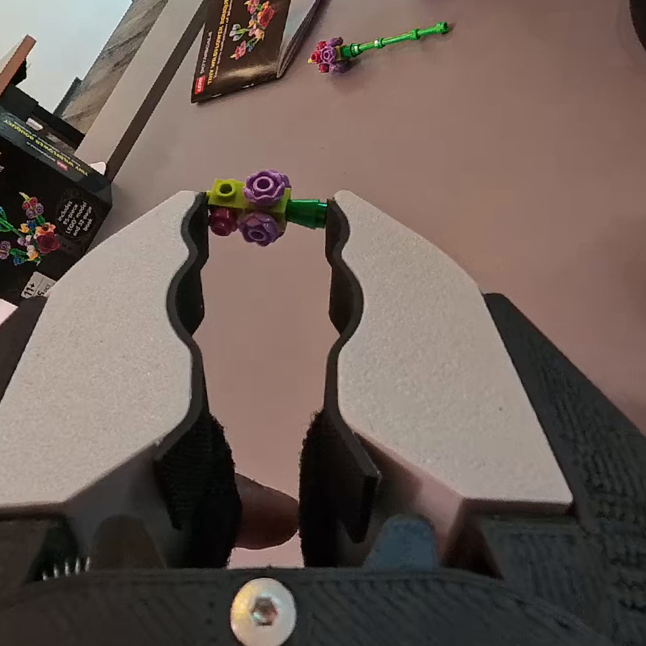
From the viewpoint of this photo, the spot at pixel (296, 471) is 21.2 centimeters away.
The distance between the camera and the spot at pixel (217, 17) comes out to 41.8 centimeters.
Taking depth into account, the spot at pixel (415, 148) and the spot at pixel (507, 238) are 7.2 centimeters apart.
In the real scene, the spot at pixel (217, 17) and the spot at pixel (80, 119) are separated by 397.8 centimeters, point to point.
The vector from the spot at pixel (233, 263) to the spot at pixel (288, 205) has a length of 17.2 centimeters.
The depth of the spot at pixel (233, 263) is 29.7 centimeters.
